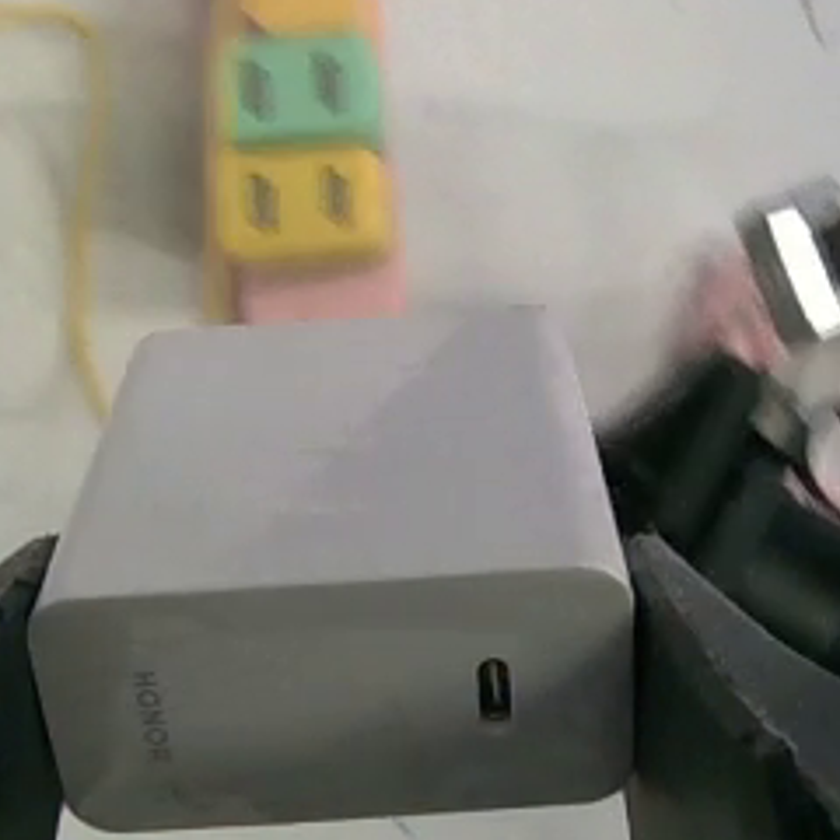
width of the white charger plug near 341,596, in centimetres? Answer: About 5.0 cm, judging by the image.
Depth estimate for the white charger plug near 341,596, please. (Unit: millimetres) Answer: About 116 mm from the camera.
